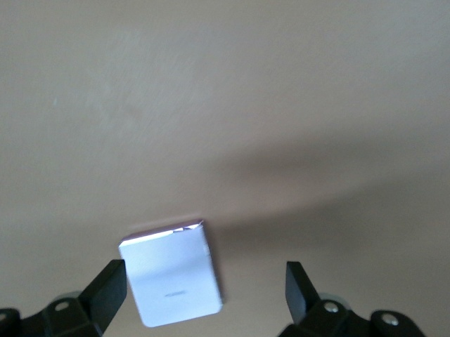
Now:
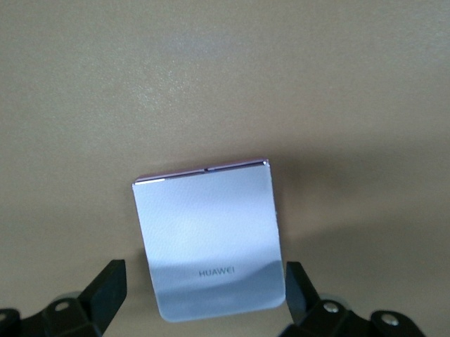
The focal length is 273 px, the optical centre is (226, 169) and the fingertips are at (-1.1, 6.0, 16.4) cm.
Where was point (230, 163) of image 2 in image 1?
[183, 225]
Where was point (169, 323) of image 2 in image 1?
[150, 327]
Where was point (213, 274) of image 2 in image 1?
[173, 295]
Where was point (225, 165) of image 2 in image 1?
[179, 227]
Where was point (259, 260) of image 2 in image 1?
[202, 285]
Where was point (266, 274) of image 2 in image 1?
[207, 294]
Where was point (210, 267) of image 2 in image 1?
[171, 291]
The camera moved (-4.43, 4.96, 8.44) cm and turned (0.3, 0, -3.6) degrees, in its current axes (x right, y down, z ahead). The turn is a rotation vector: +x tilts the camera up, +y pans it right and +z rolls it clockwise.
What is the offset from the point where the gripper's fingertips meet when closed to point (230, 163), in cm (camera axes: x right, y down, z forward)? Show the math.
Match in image 1: (183, 225)
Lens distortion: small
Corrected for the turn = (183, 225) rotated by (-0.3, 0, 3.6) degrees = (179, 224)
Shift in y = 224 - 163 = 61 px
Pixels from centre = 224 - 169 = 55 px
Depth = (focal length * move down - pixels from centre * move ahead) / shift = (273 * 4.96 - 55 * 8.44) / 61 = (1354.08 - 464.2) / 61 = 889.88 / 61 = 14.6 cm
Right of the camera = (x - centre x) * depth / focal length = (230 - 226) * 14.6 / 273 = 0.2 cm
Down from the camera = (y - centre y) * depth / focal length = (163 - 169) * 14.6 / 273 = -0.3 cm
From the fingertips = (right, down, depth) - fingertips = (0.2, -0.3, 14.6) - (-1.1, 6.0, 16.4) = (1.3, -6.3, -1.8) cm
Would the fingertips close on that exact spot? no
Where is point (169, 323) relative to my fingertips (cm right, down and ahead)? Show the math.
Match in image 1: (150, 327)
Lens distortion: small
Corrected for the turn = (150, 327) rotated by (-0.3, 0, 3.6) degrees = (140, 324)
Shift in x = 140 - 169 = -29 px
Pixels from centre = 140 - 226 = -86 px
Depth = (focal length * move right - pixels from centre * move ahead) / shift = (273 * (-4.43) - (-86) * 8.44) / (-29) = (-1209.39 - (-725.84)) / (-29) = -483.55 / (-29) = 16.7 cm
Right of the camera = (x - centre x) * depth / focal length = (169 - 226) * 16.7 / 273 = -3.5 cm
Down from the camera = (y - centre y) * depth / focal length = (323 - 169) * 16.7 / 273 = 9.4 cm
From the fingertips = (right, down, depth) - fingertips = (-3.5, 9.4, 16.7) - (-1.1, 6.0, 16.4) = (-2.4, 3.4, 0.3) cm
Would the fingertips close on that exact spot? no
